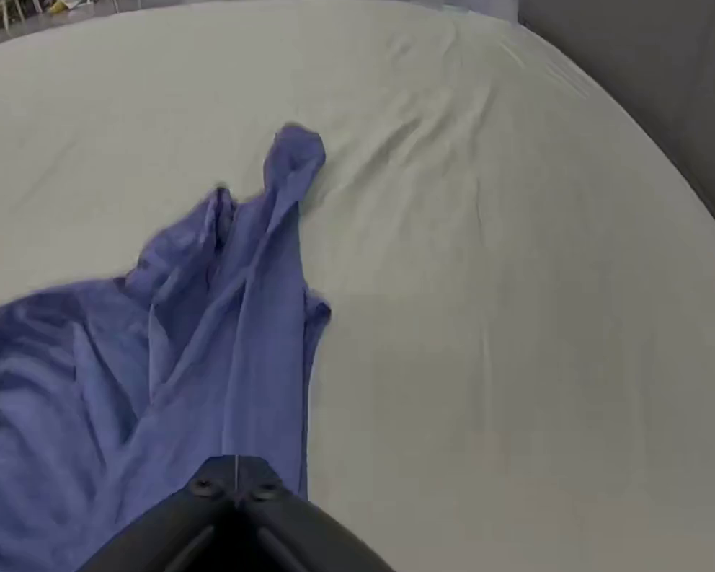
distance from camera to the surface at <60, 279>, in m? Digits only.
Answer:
0.29
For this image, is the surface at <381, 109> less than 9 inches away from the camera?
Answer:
No.
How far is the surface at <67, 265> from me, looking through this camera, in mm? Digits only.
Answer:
304
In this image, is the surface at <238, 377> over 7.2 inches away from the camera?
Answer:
Yes.
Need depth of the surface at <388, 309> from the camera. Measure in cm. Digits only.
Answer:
32
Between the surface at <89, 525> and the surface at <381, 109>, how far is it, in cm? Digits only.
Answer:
55
